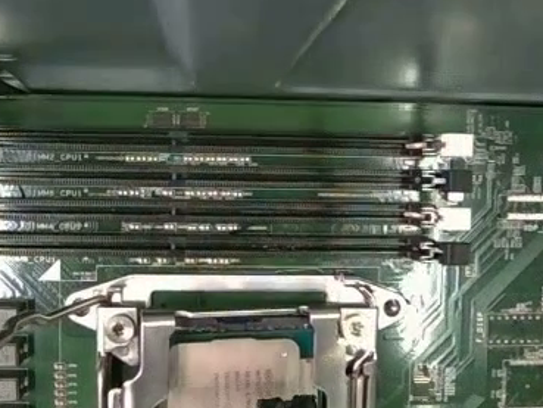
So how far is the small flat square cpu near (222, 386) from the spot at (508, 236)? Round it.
About 10 centimeters.
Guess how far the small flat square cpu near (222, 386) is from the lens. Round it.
Estimated at 17 centimeters.
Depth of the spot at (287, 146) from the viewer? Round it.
The camera is 18 centimeters from the spot at (287, 146).
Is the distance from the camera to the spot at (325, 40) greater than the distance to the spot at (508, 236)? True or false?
False.
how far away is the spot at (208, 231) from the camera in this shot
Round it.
It's roughly 17 centimeters from the lens.
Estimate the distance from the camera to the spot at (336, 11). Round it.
Depth: 9 centimeters.
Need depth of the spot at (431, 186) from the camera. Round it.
It's roughly 17 centimeters from the lens.
